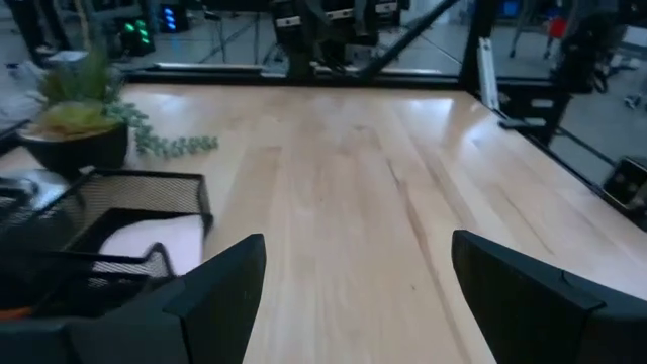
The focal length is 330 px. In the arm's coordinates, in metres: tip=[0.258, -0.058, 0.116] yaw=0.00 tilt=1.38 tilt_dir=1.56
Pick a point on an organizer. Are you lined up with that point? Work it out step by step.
Organizer: at (62, 279)
Going straight down, the gripper lands: below the image
Gap right in the image ≈ -0.172 m
Gap up in the image ≈ 0.060 m
Image right, in the arm's axes = (cos(yaw), sin(yaw)) = (cos(0.00), sin(0.00)) = (1.000, 0.000)
Image up, in the arm's axes = (-sin(yaw), cos(yaw)) = (0.000, 1.000)
Move = gap right × image right + gap up × image up = -0.172 × (1.000, 0.000) + 0.060 × (0.000, 1.000) = (-0.172, 0.060) m
Goal = tip + move = (0.258, -0.058) + (-0.172, 0.060) = (0.086, 0.002) m
Length of the move = √((-0.172)² + 0.060²) = 0.182 m
Lined up (within 0.02 m)? 0.182 ≥ 0.02, so no
